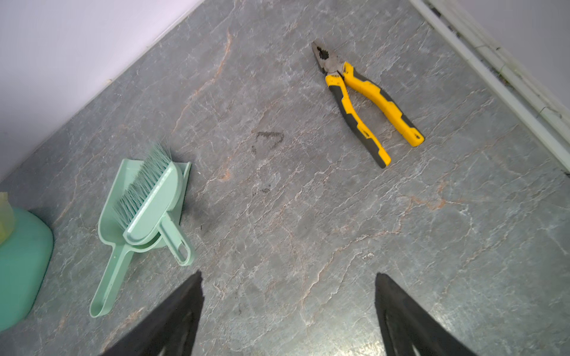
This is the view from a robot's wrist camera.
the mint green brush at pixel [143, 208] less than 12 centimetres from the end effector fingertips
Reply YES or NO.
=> NO
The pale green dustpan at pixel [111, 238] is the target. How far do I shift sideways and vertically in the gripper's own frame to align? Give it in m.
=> Left 0.263 metres and down 0.131 metres
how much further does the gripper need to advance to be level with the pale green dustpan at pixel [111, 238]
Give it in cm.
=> 16.7 centimetres
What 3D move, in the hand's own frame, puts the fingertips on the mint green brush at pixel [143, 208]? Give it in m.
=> Left 0.213 metres, down 0.093 metres and forward 0.184 metres
